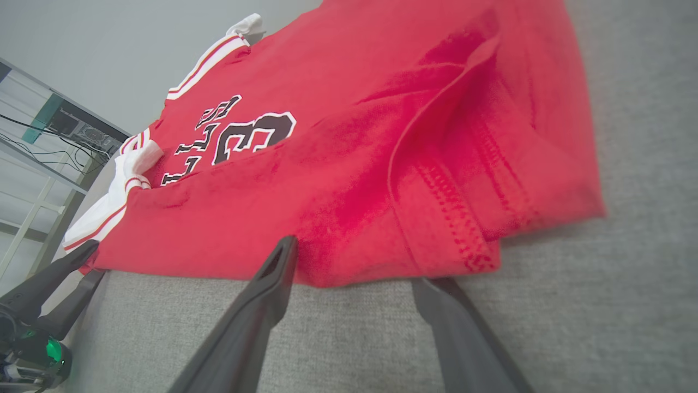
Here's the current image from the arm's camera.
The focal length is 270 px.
Please tell me the depth of point 311,212 as seen from the camera. Round it. Answer in a sentence. -> I'd estimate 11 centimeters.
From where this photo was taken, how far away is point 451,113? Round it. Tell me briefly. -> Roughly 10 centimeters.
Compute the depth of point 311,275 in camera coordinates. Round it. Answer in a sentence. -> The depth is 11 centimeters.
